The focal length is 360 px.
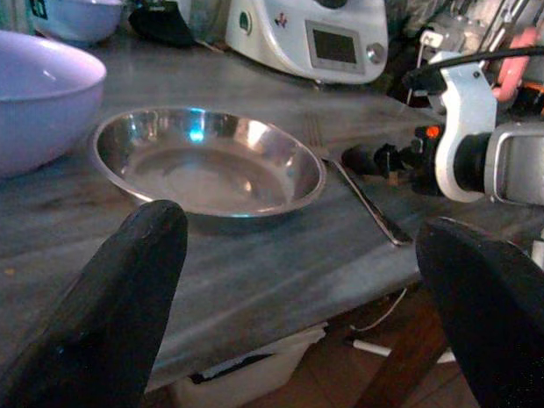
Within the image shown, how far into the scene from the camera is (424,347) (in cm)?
62.5

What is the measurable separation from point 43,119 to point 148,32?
496mm

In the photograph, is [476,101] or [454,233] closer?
[454,233]

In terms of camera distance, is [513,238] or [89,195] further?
[513,238]

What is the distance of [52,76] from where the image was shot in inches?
10.15

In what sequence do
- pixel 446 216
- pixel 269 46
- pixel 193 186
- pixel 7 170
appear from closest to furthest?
pixel 7 170 → pixel 193 186 → pixel 446 216 → pixel 269 46

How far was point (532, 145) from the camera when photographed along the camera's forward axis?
21.5cm

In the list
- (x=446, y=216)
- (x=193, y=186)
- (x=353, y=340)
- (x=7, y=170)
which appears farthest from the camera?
(x=353, y=340)

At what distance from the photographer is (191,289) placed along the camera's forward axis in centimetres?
18.2

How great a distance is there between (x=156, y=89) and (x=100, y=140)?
220mm

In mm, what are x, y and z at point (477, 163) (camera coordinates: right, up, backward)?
(144, 28, -247)

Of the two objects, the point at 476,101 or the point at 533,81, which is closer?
the point at 476,101

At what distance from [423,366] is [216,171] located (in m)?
0.581

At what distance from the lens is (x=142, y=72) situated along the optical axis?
18.31 inches

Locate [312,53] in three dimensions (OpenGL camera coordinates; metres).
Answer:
(0.067, 0.248, -0.582)

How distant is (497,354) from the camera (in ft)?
0.222

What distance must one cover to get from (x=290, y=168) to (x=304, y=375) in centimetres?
81.1

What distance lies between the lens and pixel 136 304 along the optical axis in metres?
0.069

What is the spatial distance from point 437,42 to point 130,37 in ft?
2.054

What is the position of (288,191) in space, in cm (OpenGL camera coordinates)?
(1.2, 0.9, -27.3)

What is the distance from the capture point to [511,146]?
8.85 inches

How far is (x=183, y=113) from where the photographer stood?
11.45 inches

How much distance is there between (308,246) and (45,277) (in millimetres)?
145
